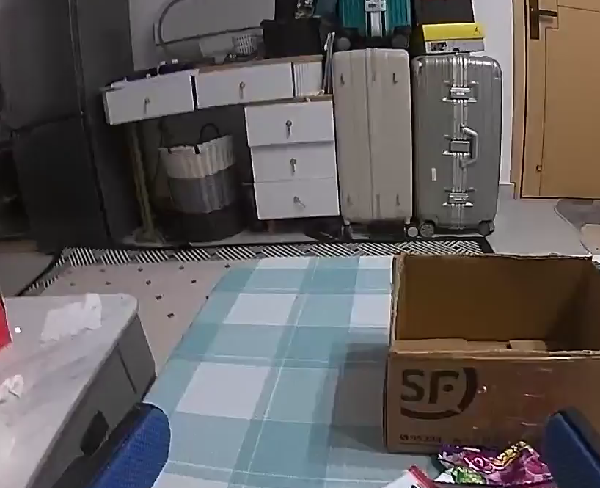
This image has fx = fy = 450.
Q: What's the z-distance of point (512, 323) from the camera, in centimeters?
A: Approximately 41.9 cm.
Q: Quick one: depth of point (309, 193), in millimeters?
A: Approximately 1858 mm.
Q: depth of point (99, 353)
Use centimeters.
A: Approximately 65.8 cm.
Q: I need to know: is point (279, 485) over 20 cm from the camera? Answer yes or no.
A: Yes.
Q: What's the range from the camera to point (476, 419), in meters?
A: Approximately 0.294 m.
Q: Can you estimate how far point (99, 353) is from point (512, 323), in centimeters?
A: Approximately 59.6 cm.
